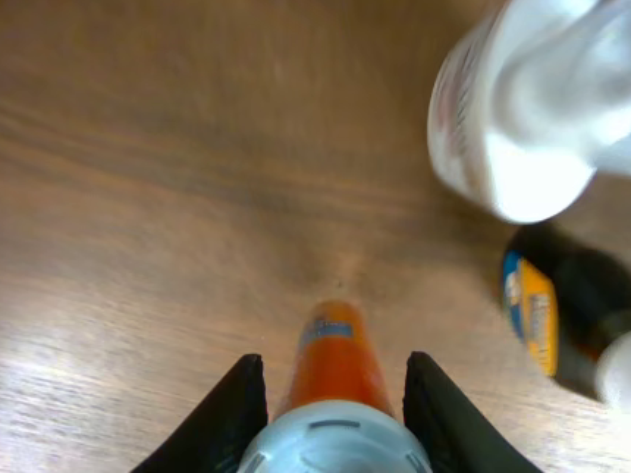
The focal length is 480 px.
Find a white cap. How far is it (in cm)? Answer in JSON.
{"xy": [333, 437], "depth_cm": 7.0}
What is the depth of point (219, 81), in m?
0.215
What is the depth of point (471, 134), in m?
0.123
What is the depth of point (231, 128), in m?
0.218
